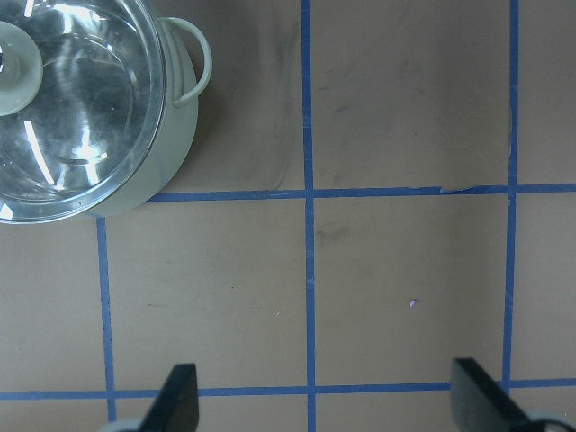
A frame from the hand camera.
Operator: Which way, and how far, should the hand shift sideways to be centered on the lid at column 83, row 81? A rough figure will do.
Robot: 21 centimetres to the left
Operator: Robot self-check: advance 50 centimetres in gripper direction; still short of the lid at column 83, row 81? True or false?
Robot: False
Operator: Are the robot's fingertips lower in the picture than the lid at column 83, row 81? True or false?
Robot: True
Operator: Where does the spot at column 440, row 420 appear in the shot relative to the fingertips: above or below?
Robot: Below
